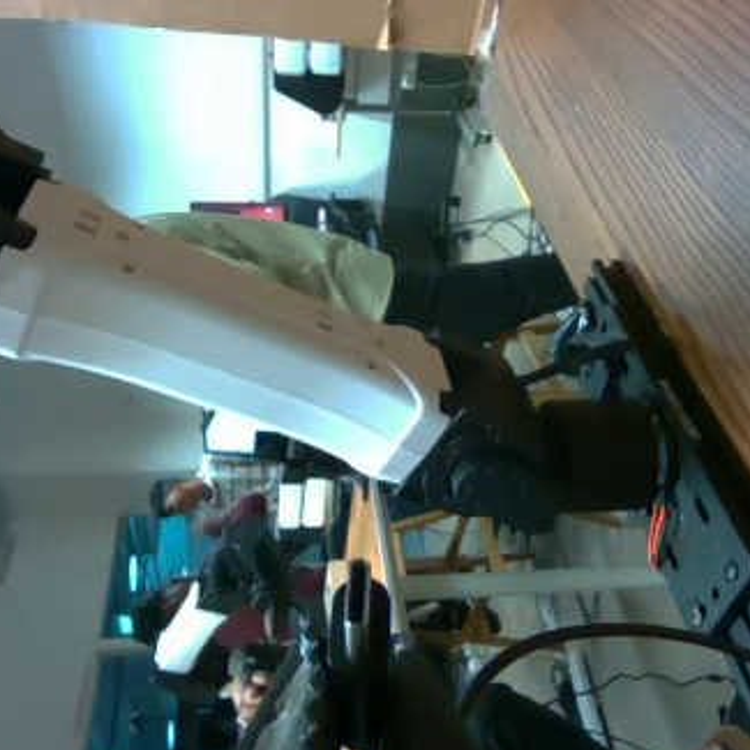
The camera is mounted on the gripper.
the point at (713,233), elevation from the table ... 0.0 cm
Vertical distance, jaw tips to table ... 21.8 cm
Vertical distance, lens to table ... 23.1 cm
